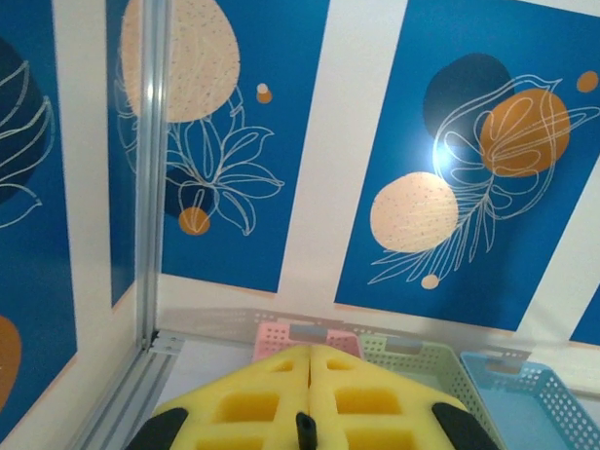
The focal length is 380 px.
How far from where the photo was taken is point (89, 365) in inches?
24.67

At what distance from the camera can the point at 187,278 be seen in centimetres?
81.5

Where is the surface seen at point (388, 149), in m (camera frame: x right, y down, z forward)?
(0.162, -0.138, 0.699)

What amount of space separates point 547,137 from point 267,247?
0.56 m

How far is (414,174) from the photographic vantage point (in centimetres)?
71.6

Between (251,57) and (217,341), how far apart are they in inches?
23.24

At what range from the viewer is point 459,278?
2.615 feet

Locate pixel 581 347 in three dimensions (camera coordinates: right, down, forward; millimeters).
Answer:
(639, 278, 856)

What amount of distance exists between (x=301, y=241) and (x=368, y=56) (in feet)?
1.19

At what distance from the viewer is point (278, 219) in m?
0.76

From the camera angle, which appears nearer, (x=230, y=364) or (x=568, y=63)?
(x=568, y=63)

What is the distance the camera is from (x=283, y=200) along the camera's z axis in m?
0.74

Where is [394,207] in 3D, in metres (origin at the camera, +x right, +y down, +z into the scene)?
(0.185, -0.033, 0.742)

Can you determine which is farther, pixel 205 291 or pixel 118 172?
pixel 205 291

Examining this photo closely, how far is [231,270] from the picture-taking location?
2.639 ft

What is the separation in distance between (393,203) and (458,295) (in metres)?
0.26

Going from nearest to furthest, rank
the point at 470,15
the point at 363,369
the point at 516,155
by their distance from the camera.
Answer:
the point at 363,369 → the point at 470,15 → the point at 516,155

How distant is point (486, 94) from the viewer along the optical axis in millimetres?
657

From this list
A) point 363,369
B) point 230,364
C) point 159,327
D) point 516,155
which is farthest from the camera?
point 159,327

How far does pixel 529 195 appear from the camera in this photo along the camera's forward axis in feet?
2.38

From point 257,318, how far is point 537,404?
0.63 metres

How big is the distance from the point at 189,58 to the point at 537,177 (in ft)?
2.19
